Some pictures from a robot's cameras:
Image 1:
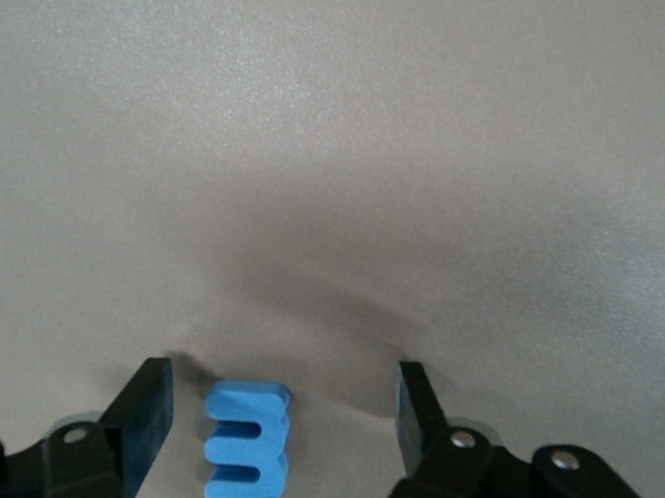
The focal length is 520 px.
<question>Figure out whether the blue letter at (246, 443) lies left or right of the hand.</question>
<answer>left</answer>
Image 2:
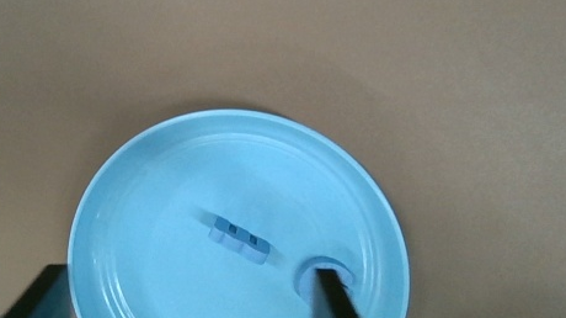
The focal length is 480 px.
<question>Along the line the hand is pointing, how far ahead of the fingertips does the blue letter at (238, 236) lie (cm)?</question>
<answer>11.9 centimetres</answer>
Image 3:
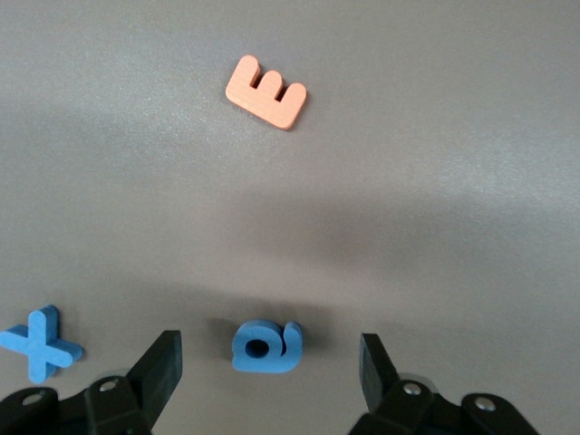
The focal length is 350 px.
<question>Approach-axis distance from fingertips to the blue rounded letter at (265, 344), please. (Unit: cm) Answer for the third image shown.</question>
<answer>0.8 centimetres</answer>
